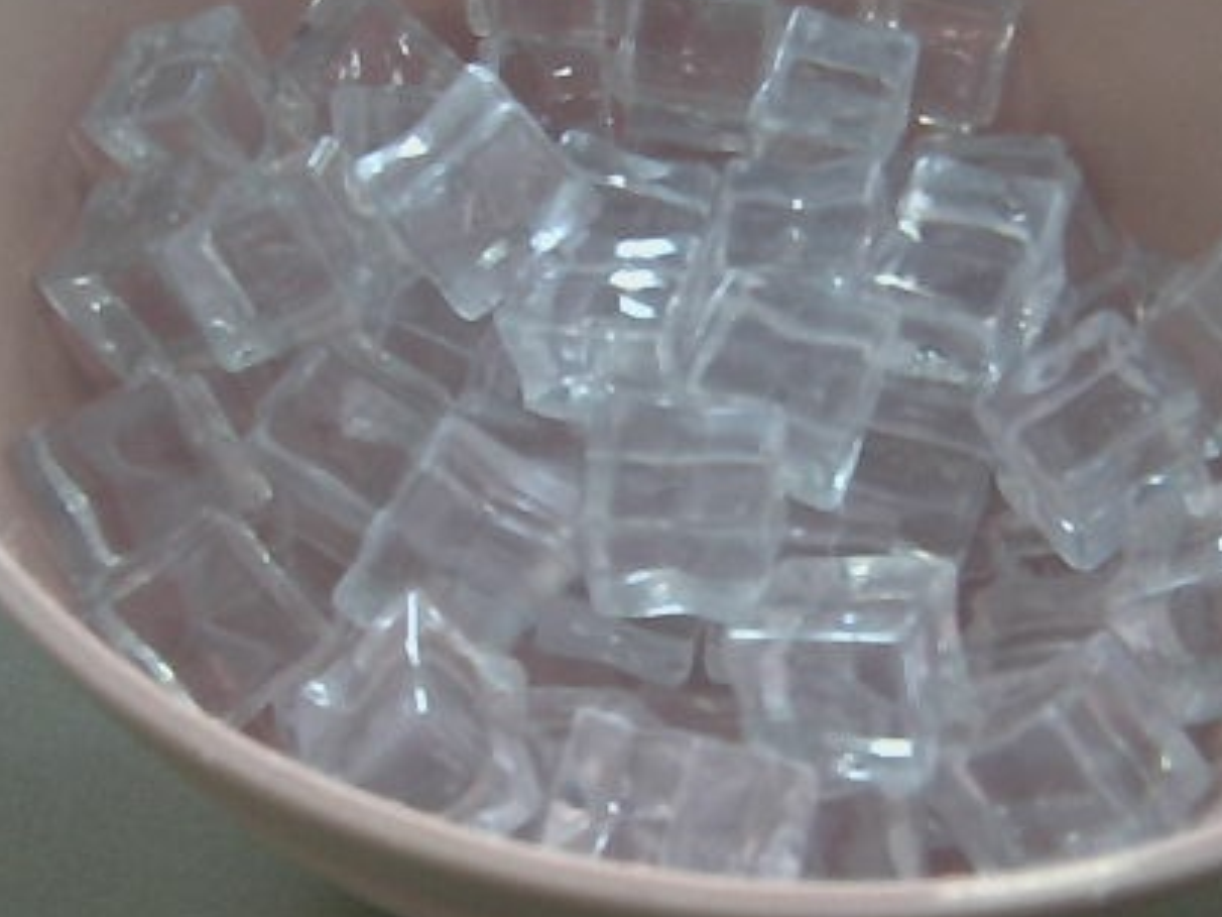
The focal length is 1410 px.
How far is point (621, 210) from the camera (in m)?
0.21
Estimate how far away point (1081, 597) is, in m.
0.19
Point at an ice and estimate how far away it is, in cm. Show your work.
Location: (642, 794)
Edge pixels: (555, 774), (805, 824)
Size in pixels = √((805 − 555)² + (824 − 774)²) = 255 px
Real size ≈ 2.9 cm
Distance = focal length × real size ÷ size in pixels = 1410 × 2.9 ÷ 255 = 16.0 cm
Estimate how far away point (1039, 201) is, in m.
0.19
